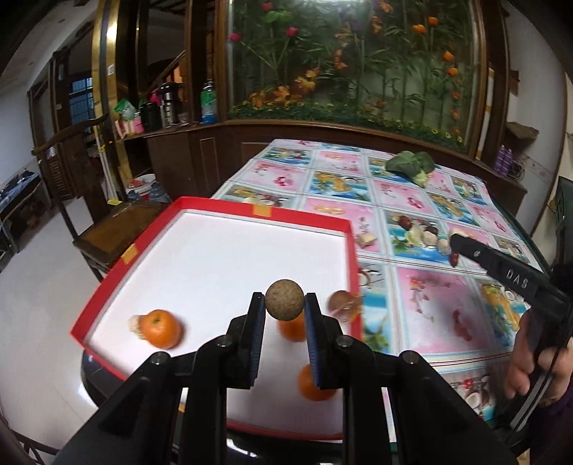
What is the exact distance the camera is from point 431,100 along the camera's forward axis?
922mm

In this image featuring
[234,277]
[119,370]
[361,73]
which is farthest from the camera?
[361,73]

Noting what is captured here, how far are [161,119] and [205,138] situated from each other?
44.1 centimetres

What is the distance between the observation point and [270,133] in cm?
121.1

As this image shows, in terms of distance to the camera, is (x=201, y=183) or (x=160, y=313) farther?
(x=201, y=183)

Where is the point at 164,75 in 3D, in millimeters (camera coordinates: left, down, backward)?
(956, -1330, -1190)

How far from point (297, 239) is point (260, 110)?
1.23m

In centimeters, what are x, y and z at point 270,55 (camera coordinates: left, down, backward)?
(8.1, -110.2, -96.4)

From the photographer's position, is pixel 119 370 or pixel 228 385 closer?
pixel 228 385

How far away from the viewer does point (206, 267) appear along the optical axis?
9.00 inches

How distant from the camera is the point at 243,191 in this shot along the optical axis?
1.226 ft

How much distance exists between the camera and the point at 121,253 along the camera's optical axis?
0.60 m

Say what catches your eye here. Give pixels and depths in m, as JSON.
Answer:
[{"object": "flowered tablecloth", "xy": [430, 304], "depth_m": 0.203}, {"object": "brown round fruit", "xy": [285, 299], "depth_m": 0.119}]

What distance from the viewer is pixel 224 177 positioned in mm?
1441

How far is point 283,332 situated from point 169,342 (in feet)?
0.30

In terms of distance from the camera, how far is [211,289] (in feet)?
0.68

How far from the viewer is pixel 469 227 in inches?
12.94

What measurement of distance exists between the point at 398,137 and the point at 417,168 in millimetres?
834
